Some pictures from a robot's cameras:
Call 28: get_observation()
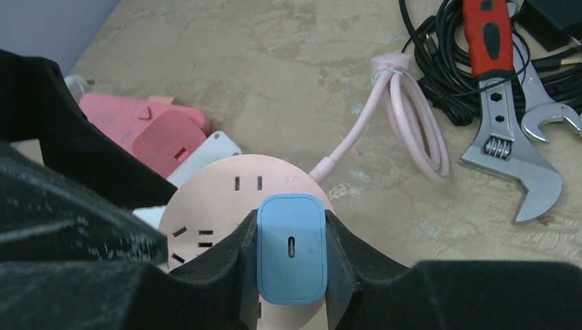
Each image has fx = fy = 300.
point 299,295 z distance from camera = 0.115 metres
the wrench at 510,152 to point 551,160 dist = 0.033 metres
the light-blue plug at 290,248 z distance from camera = 0.119 metres
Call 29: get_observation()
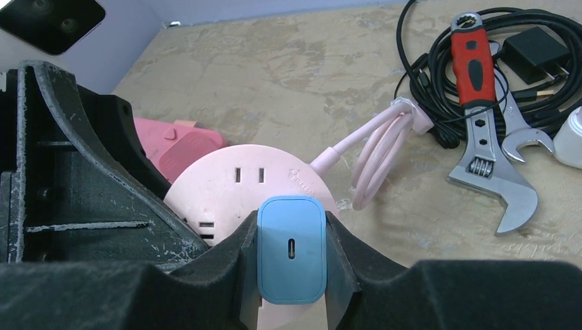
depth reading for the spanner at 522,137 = 0.257 metres
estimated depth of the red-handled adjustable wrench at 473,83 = 0.294 metres
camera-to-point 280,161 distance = 0.163 metres
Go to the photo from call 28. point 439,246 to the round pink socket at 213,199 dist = 0.175 metres
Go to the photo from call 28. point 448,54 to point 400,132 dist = 0.140 metres
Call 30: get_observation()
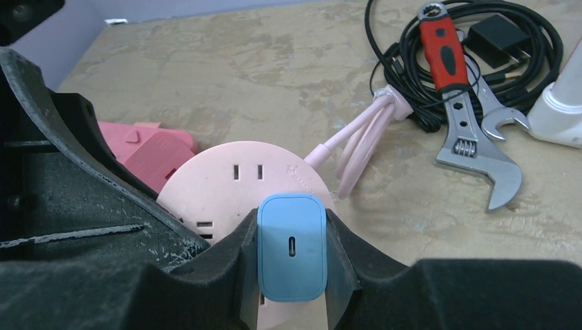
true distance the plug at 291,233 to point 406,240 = 0.171 metres
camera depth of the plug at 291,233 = 0.118 metres
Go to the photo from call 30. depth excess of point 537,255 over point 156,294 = 0.182 metres
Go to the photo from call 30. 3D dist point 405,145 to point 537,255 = 0.137 metres
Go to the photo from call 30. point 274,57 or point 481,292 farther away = point 274,57
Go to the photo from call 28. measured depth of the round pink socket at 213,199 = 0.163 metres
